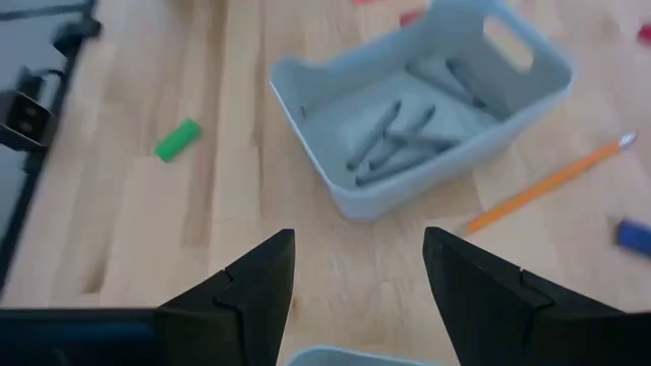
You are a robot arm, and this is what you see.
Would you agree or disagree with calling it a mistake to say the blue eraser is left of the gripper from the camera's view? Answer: Agree
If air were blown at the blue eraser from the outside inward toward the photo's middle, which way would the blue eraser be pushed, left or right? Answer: Left
